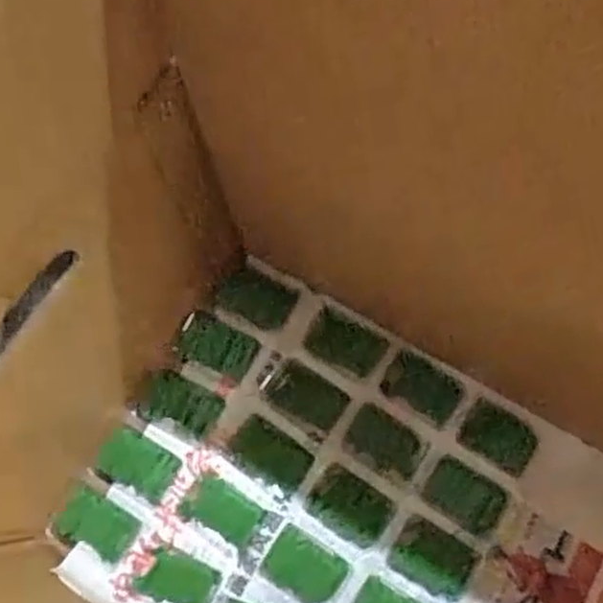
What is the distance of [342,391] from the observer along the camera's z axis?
2.009ft

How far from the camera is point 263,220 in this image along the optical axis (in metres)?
0.610

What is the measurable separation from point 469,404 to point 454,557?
0.407ft

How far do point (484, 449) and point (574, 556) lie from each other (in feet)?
0.354

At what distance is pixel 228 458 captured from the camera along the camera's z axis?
0.600 metres

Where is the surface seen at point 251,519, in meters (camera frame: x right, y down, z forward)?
(-0.040, 0.176, 0.587)

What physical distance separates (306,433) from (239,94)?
278 mm

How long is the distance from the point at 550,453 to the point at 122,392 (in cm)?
36.3

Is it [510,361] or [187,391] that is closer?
[510,361]

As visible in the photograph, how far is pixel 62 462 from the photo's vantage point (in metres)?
0.598

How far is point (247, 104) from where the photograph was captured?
0.507 m

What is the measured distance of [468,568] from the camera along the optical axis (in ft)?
1.907

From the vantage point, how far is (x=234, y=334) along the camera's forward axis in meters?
0.620

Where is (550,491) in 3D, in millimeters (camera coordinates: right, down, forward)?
(205, 156, 595)

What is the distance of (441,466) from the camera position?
1.971 ft

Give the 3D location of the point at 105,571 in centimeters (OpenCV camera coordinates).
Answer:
(-15.6, 21.5, 57.8)

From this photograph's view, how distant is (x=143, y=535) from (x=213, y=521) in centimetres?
5.7

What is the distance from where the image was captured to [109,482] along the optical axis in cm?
60.2

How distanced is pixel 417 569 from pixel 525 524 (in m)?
0.097
